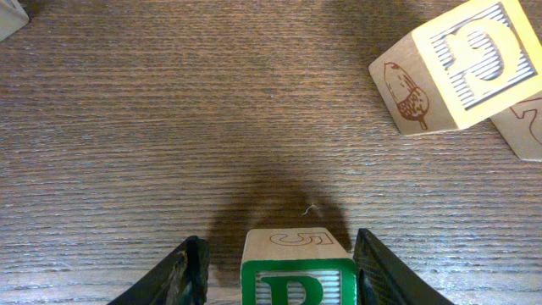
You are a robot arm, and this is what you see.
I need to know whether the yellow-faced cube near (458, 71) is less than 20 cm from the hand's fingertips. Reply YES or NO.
YES.
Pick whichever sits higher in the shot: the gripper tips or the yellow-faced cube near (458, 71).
The yellow-faced cube near (458, 71).
